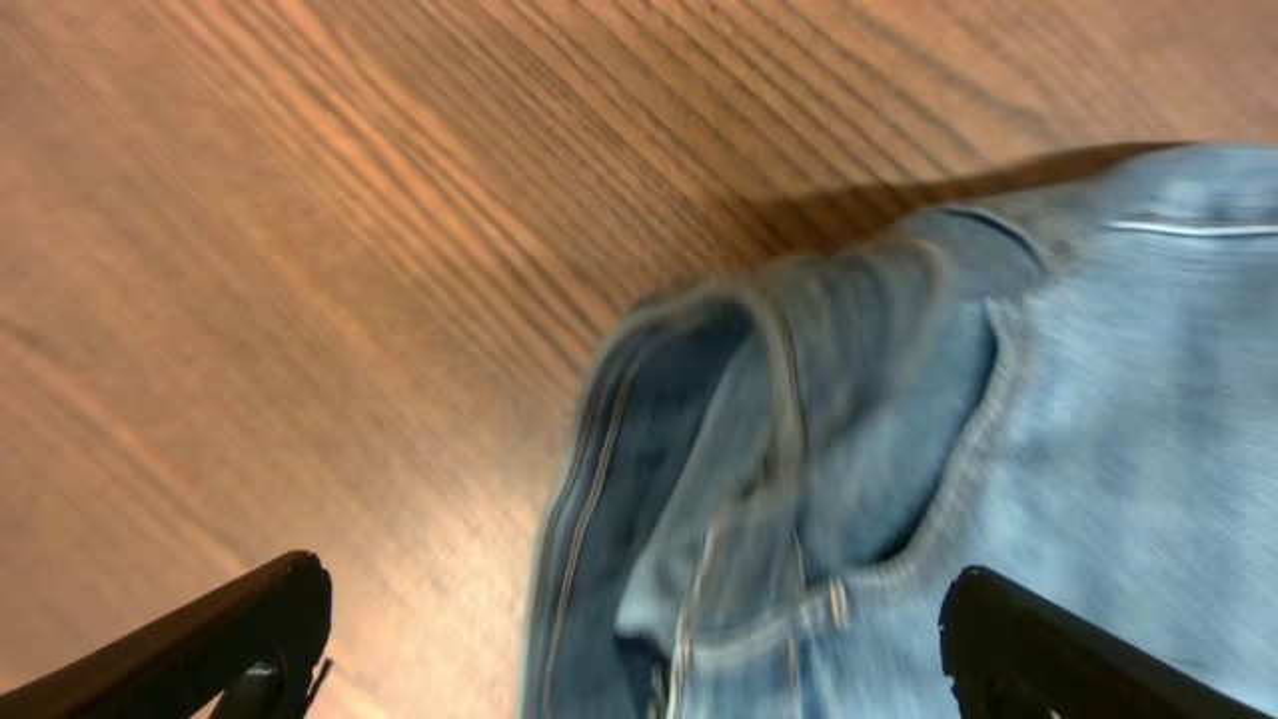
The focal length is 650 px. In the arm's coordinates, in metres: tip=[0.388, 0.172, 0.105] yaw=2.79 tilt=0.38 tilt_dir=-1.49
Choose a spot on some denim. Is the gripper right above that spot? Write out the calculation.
Denim: at (973, 392)
Where the gripper would land: (694, 433)
Offset right in the image: about 0.079 m
Offset up in the image: about 0.016 m
Image right, in the arm's axes = (cos(yaw), sin(yaw)) = (cos(2.79), sin(2.79)) = (-0.939, 0.344)
Image up, in the arm's axes = (-sin(yaw), cos(yaw)) = (-0.344, -0.939)
Move = offset right * image right + offset up * image up = 0.079 * (-0.939, 0.344) + 0.016 * (-0.344, -0.939) = (-0.080, 0.012) m
New position = tip + move = (0.388, 0.172) + (-0.080, 0.012) = (0.308, 0.184) m
Distance to move = sqrt((-0.080)^2 + 0.012^2) = 0.081 m
Lined up (within 0.02 m)? 0.081 >= 0.02, so no
